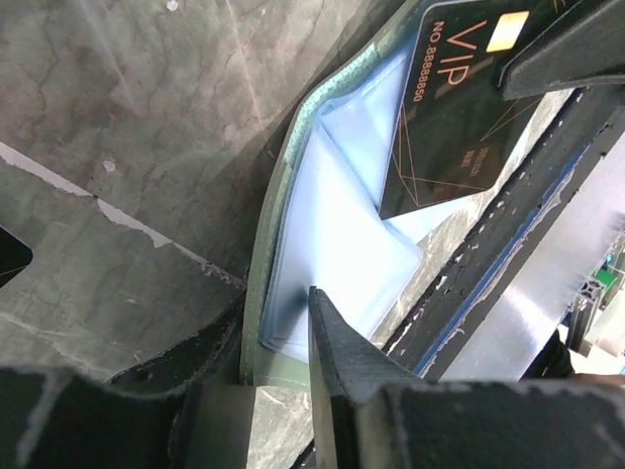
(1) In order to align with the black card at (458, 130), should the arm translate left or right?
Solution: right
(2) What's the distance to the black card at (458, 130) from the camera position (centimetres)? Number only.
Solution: 14.6
